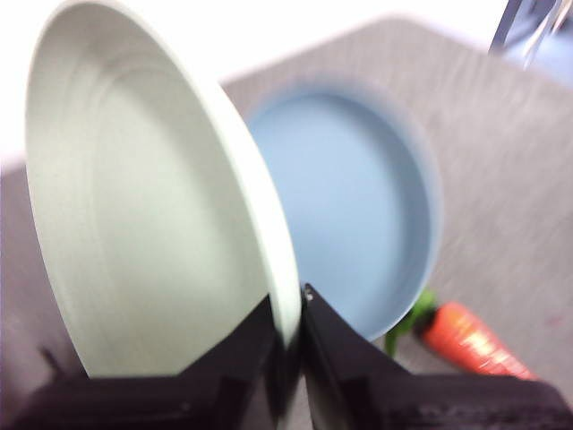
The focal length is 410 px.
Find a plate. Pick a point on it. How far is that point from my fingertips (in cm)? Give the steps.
Where the fingertips would meet: pixel (296, 313), depth: about 12.3 cm
Plate: pixel (356, 183), depth: about 31.8 cm
Forward = object depth - fingertip depth = 31.8 - 12.3 = 19.5 cm
Right of the fingertips: about 4.9 cm
Down from the fingertips: about -5.5 cm
Total distance = sqrt(forward^2 + right^2 + down^2) = sqrt(19.5^2 + 4.9^2 + (-5.5)^2) = 20.8 cm
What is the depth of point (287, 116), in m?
0.341
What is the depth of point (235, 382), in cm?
6.2
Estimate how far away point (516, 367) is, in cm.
34.2
